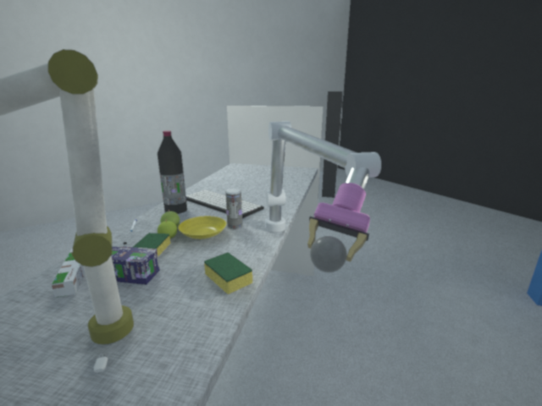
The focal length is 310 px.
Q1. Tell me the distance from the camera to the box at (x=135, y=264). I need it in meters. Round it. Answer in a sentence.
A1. The box at (x=135, y=264) sits about 0.73 m away.

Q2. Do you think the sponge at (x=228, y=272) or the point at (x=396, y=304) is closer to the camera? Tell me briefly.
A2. The sponge at (x=228, y=272).

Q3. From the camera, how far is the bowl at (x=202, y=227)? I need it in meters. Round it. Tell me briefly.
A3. Around 1.06 m.

